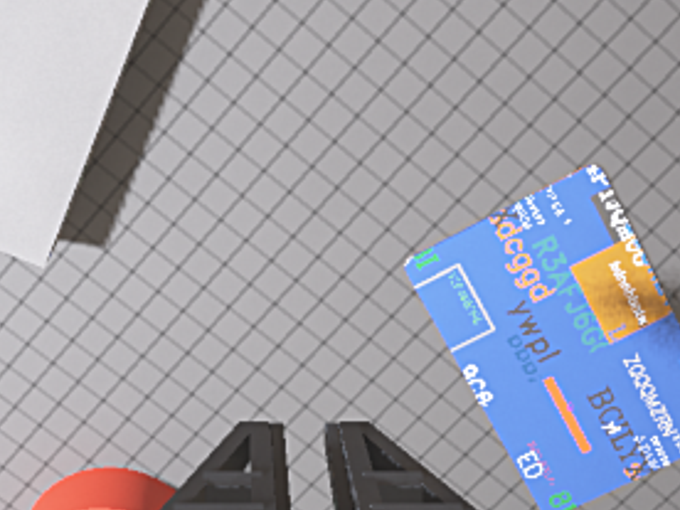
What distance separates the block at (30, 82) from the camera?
Approx. 20.8 cm
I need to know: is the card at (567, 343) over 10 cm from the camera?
Yep
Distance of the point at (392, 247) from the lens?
Approx. 25.1 cm
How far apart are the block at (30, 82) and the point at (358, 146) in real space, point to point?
Approx. 8.1 cm
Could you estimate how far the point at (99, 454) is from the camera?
Approx. 26.3 cm
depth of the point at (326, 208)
Approx. 24.6 cm
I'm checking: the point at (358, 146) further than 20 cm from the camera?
Yep
